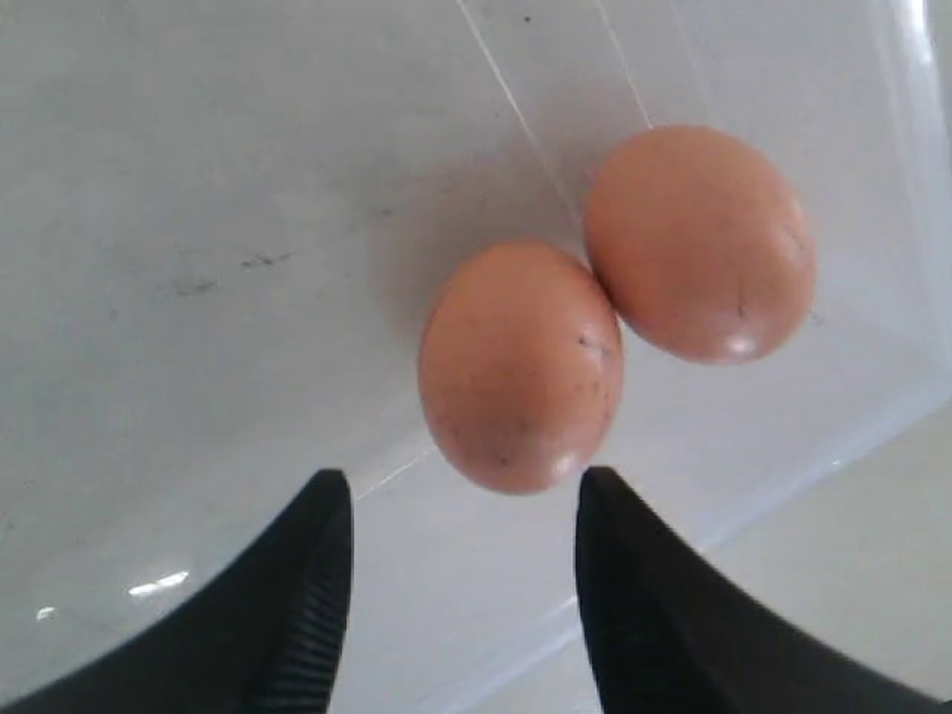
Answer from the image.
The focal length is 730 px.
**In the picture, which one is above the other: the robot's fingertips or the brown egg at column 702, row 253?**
the brown egg at column 702, row 253

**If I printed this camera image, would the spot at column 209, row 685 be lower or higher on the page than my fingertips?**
lower

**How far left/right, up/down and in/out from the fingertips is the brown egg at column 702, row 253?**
right: 4.3 cm, then up: 3.7 cm, then forward: 3.0 cm

